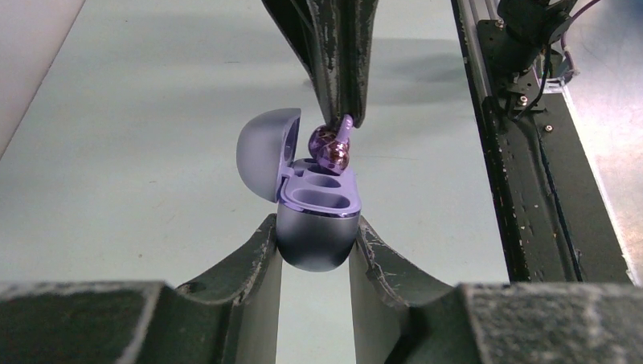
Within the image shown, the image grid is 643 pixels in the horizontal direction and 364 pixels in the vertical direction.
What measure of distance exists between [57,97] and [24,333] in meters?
0.68

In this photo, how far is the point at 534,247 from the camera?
422 millimetres

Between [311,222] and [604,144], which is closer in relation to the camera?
[311,222]

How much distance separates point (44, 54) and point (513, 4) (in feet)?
2.43

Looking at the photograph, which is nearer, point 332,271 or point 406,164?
point 332,271

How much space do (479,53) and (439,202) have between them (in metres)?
0.28

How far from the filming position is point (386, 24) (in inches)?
24.23

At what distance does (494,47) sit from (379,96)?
21.1 centimetres

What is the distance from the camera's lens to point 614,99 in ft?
1.72

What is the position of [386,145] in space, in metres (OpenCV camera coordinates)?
(0.093, -0.052, 0.499)

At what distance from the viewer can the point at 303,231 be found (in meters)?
0.10

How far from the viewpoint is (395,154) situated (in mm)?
492

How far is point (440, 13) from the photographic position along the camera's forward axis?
0.63 m

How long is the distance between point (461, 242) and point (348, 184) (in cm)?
36.2

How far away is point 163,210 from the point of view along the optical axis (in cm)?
46.1

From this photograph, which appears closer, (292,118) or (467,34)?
(292,118)

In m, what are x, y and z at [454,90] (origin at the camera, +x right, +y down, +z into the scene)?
(0.210, -0.145, 0.544)

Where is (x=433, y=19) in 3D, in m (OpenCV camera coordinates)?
(0.203, -0.294, 0.620)

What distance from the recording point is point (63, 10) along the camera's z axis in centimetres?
62.2

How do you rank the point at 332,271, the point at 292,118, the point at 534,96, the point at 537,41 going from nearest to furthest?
the point at 332,271, the point at 292,118, the point at 537,41, the point at 534,96

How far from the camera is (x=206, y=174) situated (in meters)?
0.48

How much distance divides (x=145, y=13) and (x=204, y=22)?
0.12 meters

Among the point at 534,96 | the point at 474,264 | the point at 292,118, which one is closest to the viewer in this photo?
the point at 292,118
